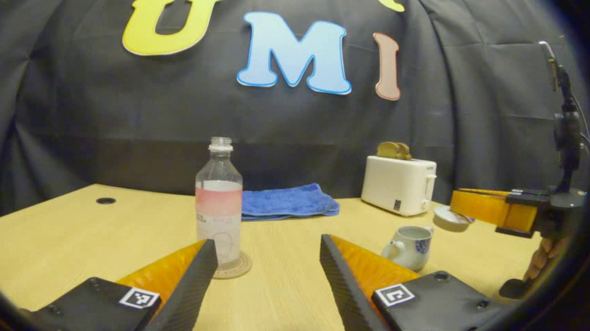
Of the spot at pixel (321,220) and the spot at pixel (267,107), which is a longer way from the camera? Tell me briefly.
The spot at pixel (267,107) is farther.
Identify whichever of the spot at pixel (183,299) and the spot at pixel (285,152) lies farther from the camera. Tell me briefly.
It would be the spot at pixel (285,152).
Which object has the greater depth, the spot at pixel (370,259) or the spot at pixel (198,298)? Tell me briefly.
The farther one is the spot at pixel (370,259).
How far into the scene is the spot at pixel (315,38), counting from the camera? Tell me briefly.
It's roughly 0.644 m from the lens.
Between the spot at pixel (183,299) and the spot at pixel (198,298), what's the distance? Tell me briefly.
About 0.024 m, straight-line.
